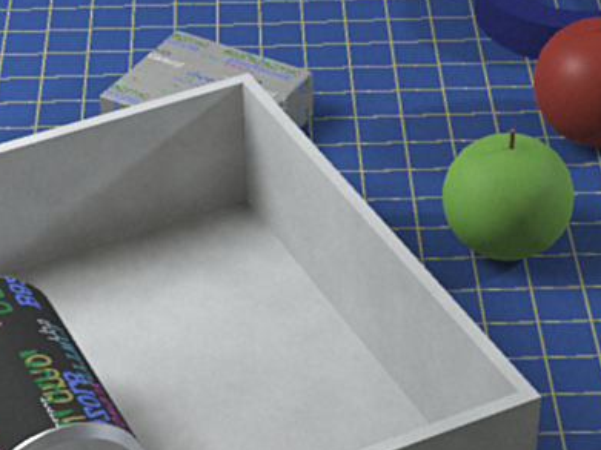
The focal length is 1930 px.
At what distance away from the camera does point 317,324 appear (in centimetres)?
89.9

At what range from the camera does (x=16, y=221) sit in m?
0.914

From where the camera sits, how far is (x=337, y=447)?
83.5cm

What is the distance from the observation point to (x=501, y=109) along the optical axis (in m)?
1.043

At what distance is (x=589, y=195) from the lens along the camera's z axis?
3.221 feet

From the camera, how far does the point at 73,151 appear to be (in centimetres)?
90.7

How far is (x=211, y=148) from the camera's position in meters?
0.946

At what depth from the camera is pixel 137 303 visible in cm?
91.2

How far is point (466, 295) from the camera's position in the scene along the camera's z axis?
0.920m
